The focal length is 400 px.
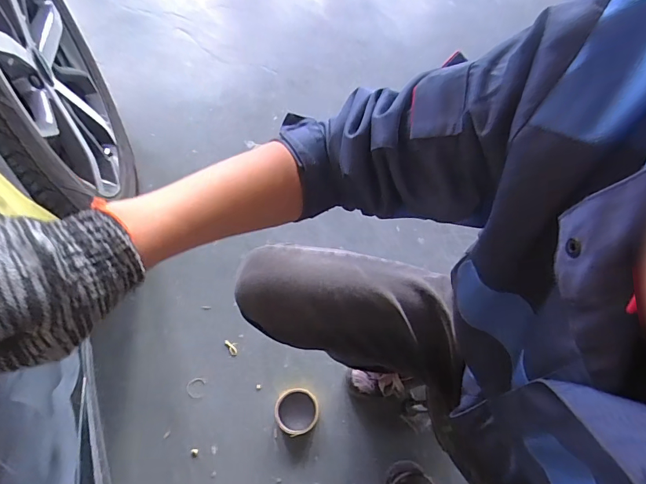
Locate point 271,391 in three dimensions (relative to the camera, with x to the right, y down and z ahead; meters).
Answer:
(-0.109, 0.315, 0.843)

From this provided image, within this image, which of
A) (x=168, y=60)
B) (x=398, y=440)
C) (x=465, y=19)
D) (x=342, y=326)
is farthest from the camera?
(x=465, y=19)

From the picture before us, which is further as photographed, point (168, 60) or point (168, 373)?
point (168, 60)

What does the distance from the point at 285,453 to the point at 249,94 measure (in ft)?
3.024

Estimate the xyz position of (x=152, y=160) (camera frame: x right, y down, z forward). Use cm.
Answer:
(-45.7, -21.8, 107.4)

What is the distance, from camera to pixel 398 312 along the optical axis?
1.751 ft

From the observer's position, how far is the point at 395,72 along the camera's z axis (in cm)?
129.8

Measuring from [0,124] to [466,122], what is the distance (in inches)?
20.98

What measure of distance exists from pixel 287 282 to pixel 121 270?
26.8 cm

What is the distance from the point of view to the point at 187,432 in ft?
2.646

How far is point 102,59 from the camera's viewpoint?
45.94 inches

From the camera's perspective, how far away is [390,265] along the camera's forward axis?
570mm

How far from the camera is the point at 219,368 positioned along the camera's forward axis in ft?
2.807

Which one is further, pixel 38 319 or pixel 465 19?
pixel 465 19

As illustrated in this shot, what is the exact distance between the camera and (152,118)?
110.8cm

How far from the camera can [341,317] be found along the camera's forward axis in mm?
524

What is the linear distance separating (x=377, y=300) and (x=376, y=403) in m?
0.401

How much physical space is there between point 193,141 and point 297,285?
0.744m

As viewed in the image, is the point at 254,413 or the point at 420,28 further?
the point at 420,28

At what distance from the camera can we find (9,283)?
8.20 inches

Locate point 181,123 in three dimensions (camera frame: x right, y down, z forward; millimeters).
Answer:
(-391, -329, 1108)

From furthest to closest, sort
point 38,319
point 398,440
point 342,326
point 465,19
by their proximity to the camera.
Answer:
point 465,19 > point 398,440 > point 342,326 > point 38,319

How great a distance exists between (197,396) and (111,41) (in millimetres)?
1069
